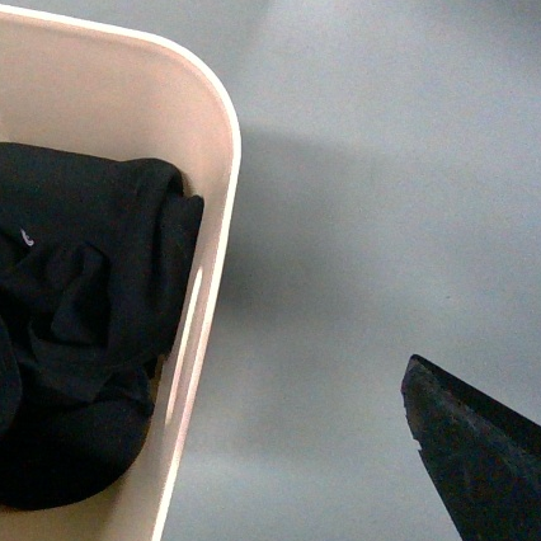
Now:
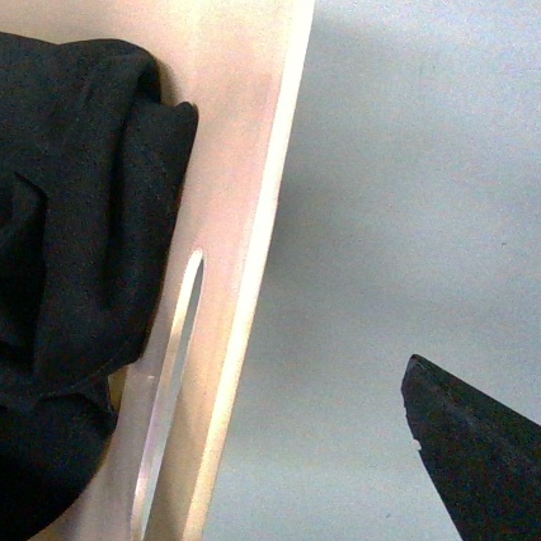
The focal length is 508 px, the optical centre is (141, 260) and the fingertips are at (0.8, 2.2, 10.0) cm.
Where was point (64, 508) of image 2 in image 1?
[115, 477]
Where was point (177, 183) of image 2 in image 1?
[193, 244]
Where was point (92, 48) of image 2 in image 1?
[141, 164]
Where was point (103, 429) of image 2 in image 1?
[144, 414]
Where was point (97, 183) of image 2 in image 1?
[144, 245]
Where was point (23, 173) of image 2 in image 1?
[92, 242]
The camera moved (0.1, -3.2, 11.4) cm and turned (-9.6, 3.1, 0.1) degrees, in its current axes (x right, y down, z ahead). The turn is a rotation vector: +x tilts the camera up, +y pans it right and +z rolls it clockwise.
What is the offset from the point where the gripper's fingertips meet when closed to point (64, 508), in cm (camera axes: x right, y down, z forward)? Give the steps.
Same point in image 1: (115, 477)
Lens distortion: small
Corrected for the turn = (115, 477) rotated by (9.6, -3.1, -0.1) degrees = (90, 383)
Disparity in y = 383 - 508 = -125 px
Pixels from centre = 383 - 260 = 123 px
Depth = (focal length * move down - pixels from centre * move ahead) / disparity = (508 * (-3.2) - 123 * 11.4) / (-125) = (-1625.6 - 1402.2) / (-125) = -3027.8 / (-125) = 24.2 cm
Right of the camera ~ -3.7 cm
Down from the camera ~ 12.0 cm
Offset = (right, down, depth) - fingertips = (-3.7, 12.0, 24.2) - (0.8, 2.2, 10.0) = (-4.5, 9.8, 14.2) cm
Between the fingers? no
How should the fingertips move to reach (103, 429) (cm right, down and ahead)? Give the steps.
Same point in image 1: (144, 414)
Lens distortion: small
Corrected for the turn = (144, 414) rotated by (9.6, -3.1, -0.1) degrees = (117, 325)
Disparity in y = 325 - 429 = -104 px
Pixels from centre = 325 - 260 = 65 px
Depth = (focal length * move down - pixels from centre * move ahead) / disparity = (508 * (-3.2) - 65 * 11.4) / (-104) = (-1625.6 - 741) / (-104) = -2366.6 / (-104) = 22.8 cm
Right of the camera = (x - centre x) * depth / focal length = (103 - 141) * 22.8 / 508 = -1.7 cm
Down from the camera = (y - centre y) * depth / focal length = (429 - 260) * 22.8 / 508 = 7.6 cm
Offset = (right, down, depth) - fingertips = (-1.7, 7.6, 22.8) - (0.8, 2.2, 10.0) = (-2.5, 5.4, 12.8) cm
Between the fingers? no
